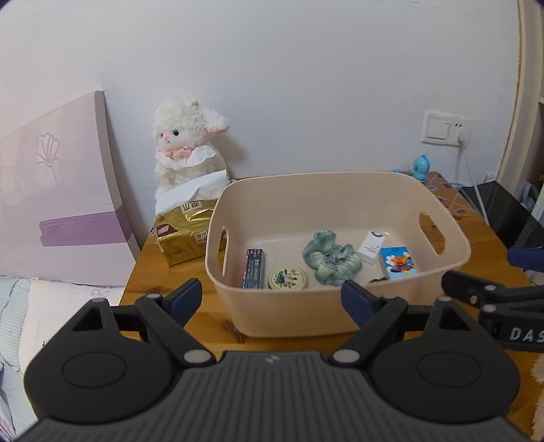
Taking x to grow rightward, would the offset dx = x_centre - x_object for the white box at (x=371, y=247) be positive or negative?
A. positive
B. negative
B
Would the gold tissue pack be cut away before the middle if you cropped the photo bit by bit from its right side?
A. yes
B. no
B
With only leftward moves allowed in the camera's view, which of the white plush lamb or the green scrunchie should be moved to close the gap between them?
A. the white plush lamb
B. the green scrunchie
B
